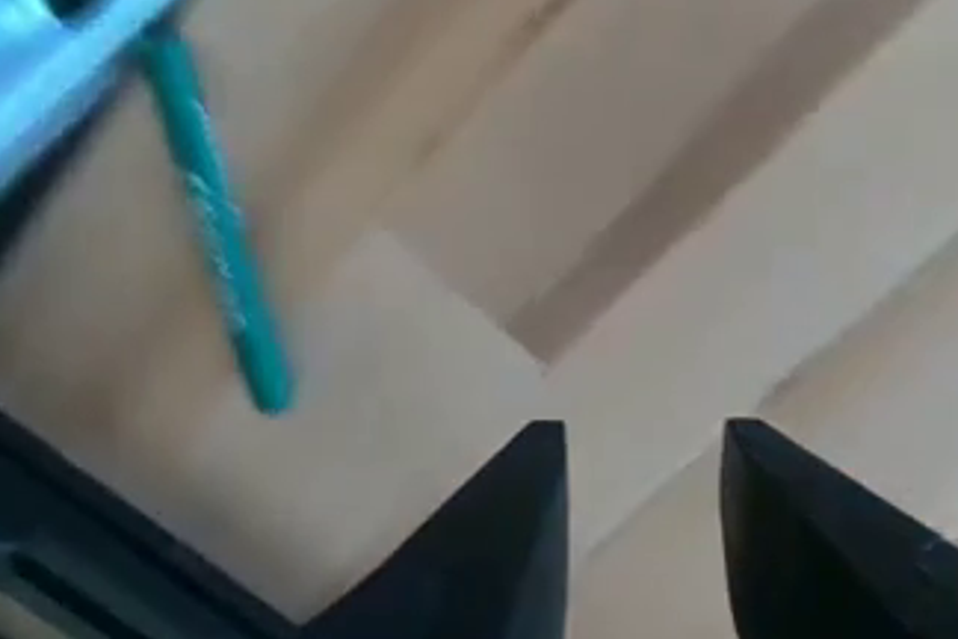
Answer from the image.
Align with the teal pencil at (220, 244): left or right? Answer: Hmm, left.
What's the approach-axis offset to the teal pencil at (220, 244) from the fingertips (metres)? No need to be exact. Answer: About 0.10 m along the axis.
